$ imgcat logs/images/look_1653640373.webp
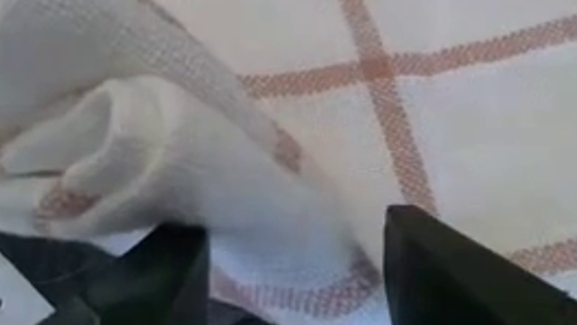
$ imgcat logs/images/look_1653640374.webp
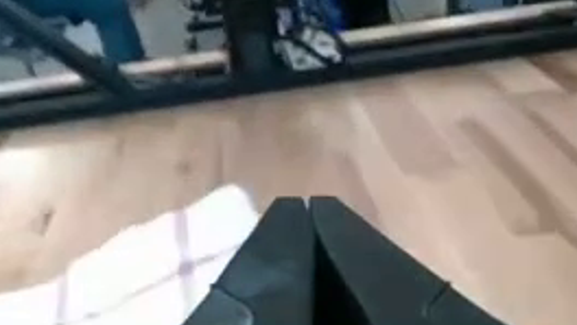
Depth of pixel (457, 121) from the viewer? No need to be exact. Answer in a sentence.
That's 59 centimetres.
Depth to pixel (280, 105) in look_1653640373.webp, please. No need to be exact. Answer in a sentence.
It's roughly 17 centimetres from the lens.
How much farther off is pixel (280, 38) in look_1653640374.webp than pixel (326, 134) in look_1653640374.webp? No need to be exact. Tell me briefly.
by 12 centimetres
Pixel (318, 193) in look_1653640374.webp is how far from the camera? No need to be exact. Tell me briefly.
Estimated at 50 centimetres.
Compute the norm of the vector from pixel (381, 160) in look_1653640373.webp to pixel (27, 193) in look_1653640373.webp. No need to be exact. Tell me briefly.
Around 9 centimetres, point to point.
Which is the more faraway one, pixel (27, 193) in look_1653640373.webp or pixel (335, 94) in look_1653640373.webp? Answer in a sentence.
The more distant is pixel (335, 94) in look_1653640373.webp.
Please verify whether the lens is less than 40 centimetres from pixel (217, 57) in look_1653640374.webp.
nope
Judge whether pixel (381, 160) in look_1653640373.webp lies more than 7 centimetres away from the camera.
yep
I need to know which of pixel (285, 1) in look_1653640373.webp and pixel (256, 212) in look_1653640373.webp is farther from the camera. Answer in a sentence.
The more distant is pixel (285, 1) in look_1653640373.webp.
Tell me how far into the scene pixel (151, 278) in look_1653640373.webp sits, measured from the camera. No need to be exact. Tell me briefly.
8 centimetres, roughly.
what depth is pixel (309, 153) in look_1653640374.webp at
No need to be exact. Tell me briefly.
Close to 56 centimetres.
